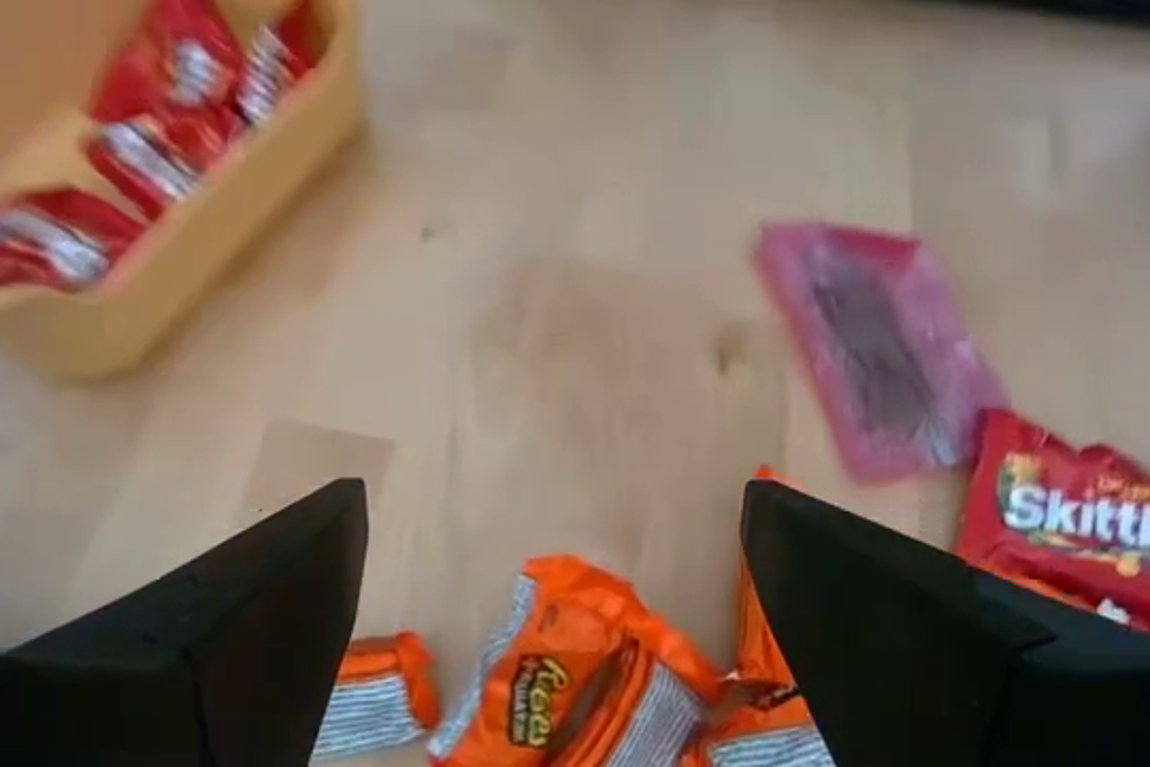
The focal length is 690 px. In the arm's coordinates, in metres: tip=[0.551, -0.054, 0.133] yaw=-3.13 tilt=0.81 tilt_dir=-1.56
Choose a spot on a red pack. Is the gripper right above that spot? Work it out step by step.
Red pack: pixel (1070, 529)
Where the gripper would land: (544, 610)
Gap right in the picture ≈ 0.175 m
Gap up in the picture ≈ 0.027 m
Picture right, in the arm's axes = (cos(yaw), sin(yaw)) = (cos(-3.13), sin(-3.13)) = (-1.000, -0.012)
Picture up, in the arm's axes = (-sin(yaw), cos(yaw)) = (0.012, -1.000)
Move = gap right × picture right + gap up × picture up = 0.175 × (-1.000, -0.012) + 0.027 × (0.012, -1.000) = (-0.175, -0.029) m
Goal = tip + move = (0.551, -0.054) + (-0.175, -0.029) = (0.376, -0.083) m
Distance to move = √((-0.175)² + (-0.029)²) = 0.177 m
Lined up (within 0.02 m)? 0.177 ≥ 0.02, so no
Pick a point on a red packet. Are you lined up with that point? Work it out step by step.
Red packet: pixel (906, 380)
Where the gripper would land: (544, 610)
Gap right in the picture ≈ 0.140 m
Gap up in the picture ≈ 0.085 m
Picture right, in the arm's axes = (cos(yaw), sin(yaw)) = (cos(-3.13), sin(-3.13)) = (-1.000, -0.012)
Picture up, in the arm's axes = (-sin(yaw), cos(yaw)) = (0.012, -1.000)
Move = gap right × picture right + gap up × picture up = 0.140 × (-1.000, -0.012) + 0.085 × (0.012, -1.000) = (-0.139, -0.087) m
Goal = tip + move = (0.551, -0.054) + (-0.139, -0.087) = (0.412, -0.141) m
Distance to move = √((-0.139)² + (-0.087)²) = 0.164 m
Lined up (within 0.02 m)? 0.164 ≥ 0.02, so no
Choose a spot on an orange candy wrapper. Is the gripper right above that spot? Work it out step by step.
Orange candy wrapper: pixel (384, 699)
Where the gripper would land: (544, 610)
Gap right in the picture ≈ -0.047 m
Gap up in the picture ≈ -0.022 m
Picture right, in the arm's axes = (cos(yaw), sin(yaw)) = (cos(-3.13), sin(-3.13)) = (-1.000, -0.012)
Picture up, in the arm's axes = (-sin(yaw), cos(yaw)) = (0.012, -1.000)
Move = gap right × picture right + gap up × picture up = -0.047 × (-1.000, -0.012) + (-0.022) × (0.012, -1.000) = (0.047, 0.023) m
Goal = tip + move = (0.551, -0.054) + (0.047, 0.023) = (0.598, -0.031) m
Distance to move = √(0.047² + 0.023²) = 0.052 m
Lined up (within 0.02 m)? 0.052 ≥ 0.02, so no
